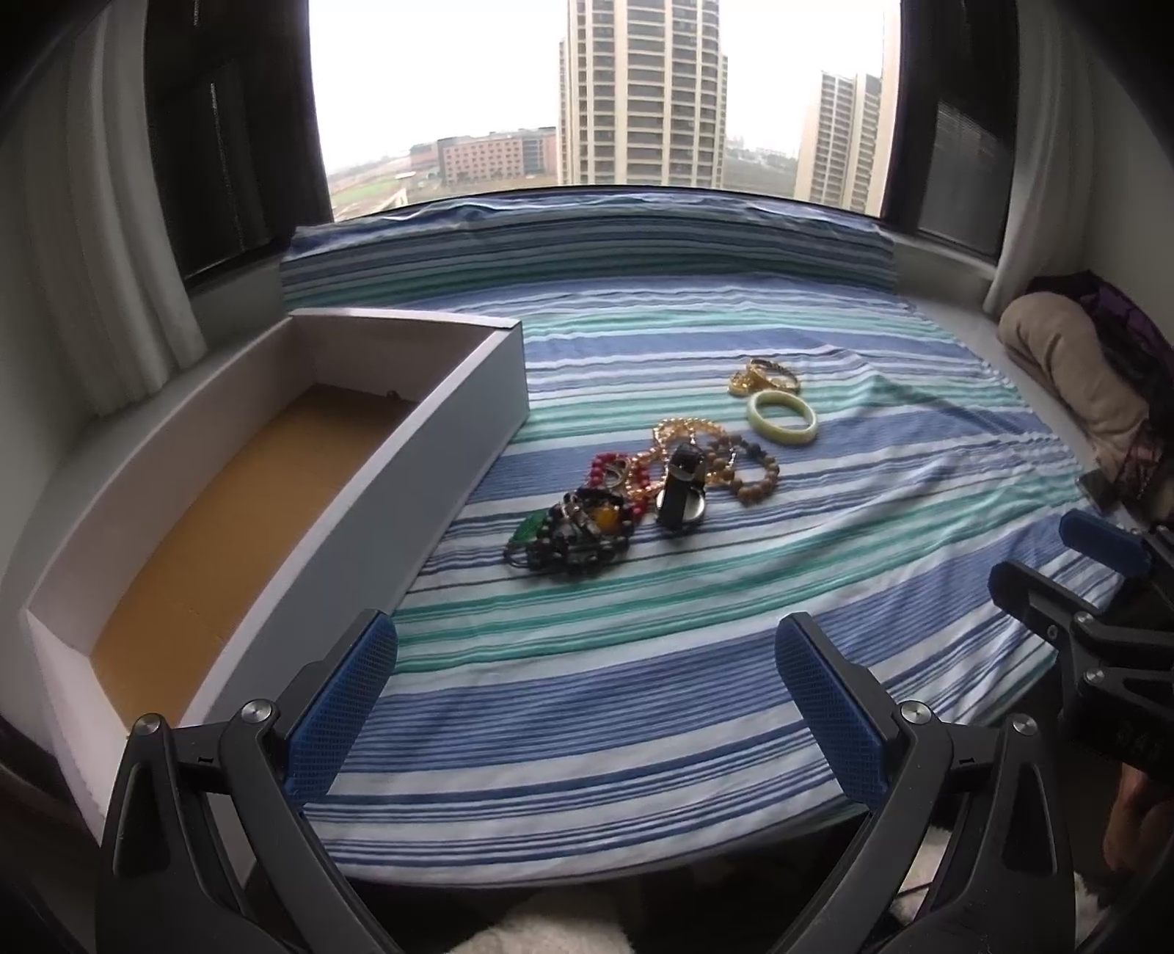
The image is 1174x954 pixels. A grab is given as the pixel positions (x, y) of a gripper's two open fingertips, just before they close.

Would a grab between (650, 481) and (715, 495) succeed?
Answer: Yes

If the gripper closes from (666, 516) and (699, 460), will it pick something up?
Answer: Yes

